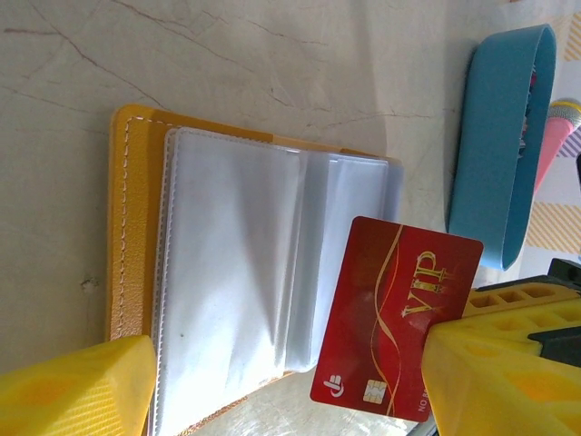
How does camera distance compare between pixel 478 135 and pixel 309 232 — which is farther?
pixel 478 135

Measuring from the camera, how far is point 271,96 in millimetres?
131

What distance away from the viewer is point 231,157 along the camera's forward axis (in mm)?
112

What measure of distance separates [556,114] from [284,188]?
55.9 centimetres

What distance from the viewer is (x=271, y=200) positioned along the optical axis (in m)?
0.129

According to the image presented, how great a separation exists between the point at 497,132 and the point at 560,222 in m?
0.557

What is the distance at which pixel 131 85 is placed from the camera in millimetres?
94

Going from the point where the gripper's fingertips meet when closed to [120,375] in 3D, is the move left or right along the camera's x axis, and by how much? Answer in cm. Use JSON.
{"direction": "left", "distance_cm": 3.6}

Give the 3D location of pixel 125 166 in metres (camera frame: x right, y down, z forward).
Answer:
(-0.039, -0.013, 0.087)

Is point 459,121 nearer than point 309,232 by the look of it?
No

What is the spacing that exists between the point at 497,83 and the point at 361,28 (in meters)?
0.146

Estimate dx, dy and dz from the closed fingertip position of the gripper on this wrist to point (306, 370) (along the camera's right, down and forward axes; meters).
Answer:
(0.009, 0.032, 0.066)

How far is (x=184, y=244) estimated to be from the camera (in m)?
0.103

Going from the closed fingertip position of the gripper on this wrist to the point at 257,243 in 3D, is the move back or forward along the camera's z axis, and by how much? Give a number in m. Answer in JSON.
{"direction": "forward", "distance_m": 0.034}

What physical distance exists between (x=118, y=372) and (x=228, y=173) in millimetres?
62

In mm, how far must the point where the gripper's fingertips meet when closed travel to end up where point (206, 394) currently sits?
46

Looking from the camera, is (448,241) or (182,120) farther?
(448,241)

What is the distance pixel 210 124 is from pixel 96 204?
0.129 feet

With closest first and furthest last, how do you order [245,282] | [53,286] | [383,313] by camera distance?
[53,286] < [245,282] < [383,313]

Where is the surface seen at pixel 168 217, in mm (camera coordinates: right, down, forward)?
(-32, 0, 97)

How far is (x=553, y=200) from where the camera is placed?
67.5 centimetres

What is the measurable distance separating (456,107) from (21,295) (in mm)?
287

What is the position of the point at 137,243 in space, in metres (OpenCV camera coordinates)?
(-0.039, 0.006, 0.093)

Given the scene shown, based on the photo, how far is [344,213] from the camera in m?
0.161

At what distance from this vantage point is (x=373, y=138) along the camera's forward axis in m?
0.188

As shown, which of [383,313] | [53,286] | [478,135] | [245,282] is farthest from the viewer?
[478,135]

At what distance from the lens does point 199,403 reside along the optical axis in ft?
0.389
